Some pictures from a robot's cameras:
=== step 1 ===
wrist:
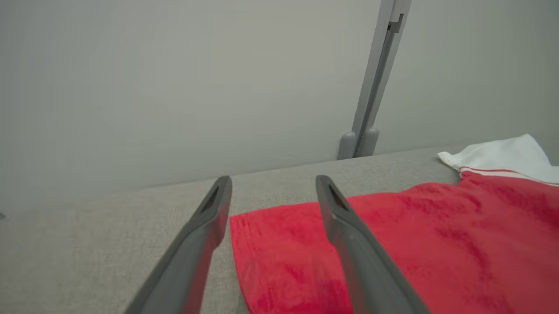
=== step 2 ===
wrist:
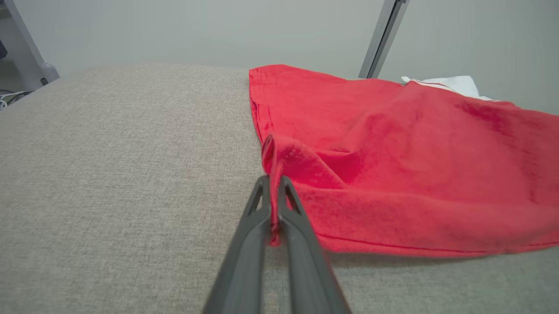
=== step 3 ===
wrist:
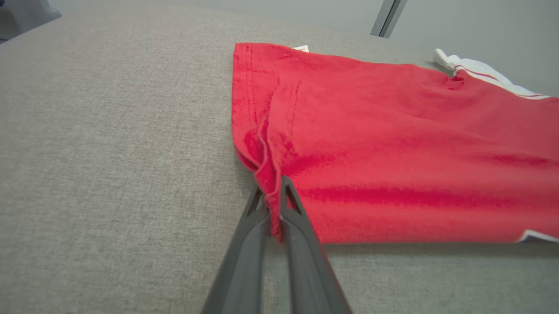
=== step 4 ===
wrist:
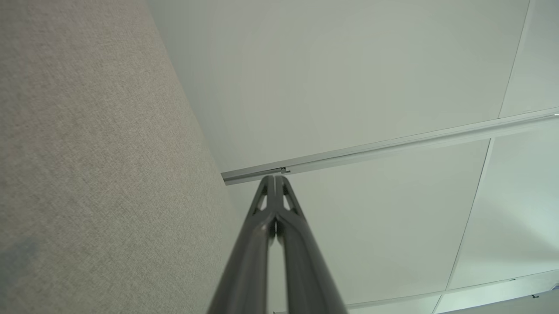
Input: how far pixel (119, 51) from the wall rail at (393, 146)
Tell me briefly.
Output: 748 millimetres or so.
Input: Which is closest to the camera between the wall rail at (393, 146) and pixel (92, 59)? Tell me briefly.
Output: Pixel (92, 59), I think.
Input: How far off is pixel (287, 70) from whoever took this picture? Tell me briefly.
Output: Roughly 617 millimetres from the viewpoint.
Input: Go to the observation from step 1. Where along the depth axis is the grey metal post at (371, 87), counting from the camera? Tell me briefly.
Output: Roughly 504 millimetres from the viewpoint.
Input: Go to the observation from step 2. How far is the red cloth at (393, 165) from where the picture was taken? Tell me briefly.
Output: Maybe 186 millimetres.
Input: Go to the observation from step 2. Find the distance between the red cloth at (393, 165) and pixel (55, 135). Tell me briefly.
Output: Best guess: 312 millimetres.
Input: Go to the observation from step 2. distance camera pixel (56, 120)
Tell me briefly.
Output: Roughly 210 millimetres.
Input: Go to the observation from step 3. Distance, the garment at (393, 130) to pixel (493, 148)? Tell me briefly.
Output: It comes to 83 millimetres.
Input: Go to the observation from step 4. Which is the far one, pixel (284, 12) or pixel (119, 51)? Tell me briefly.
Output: My answer is pixel (284, 12).
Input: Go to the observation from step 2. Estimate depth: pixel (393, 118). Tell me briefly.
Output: Roughly 212 millimetres from the viewpoint.
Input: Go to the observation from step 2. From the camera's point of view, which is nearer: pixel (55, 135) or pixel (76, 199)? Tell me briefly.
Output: Looks like pixel (76, 199).
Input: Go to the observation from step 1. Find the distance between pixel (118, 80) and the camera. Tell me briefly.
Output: About 380 millimetres from the camera.
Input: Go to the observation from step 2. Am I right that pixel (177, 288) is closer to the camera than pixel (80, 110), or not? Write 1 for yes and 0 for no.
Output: 1
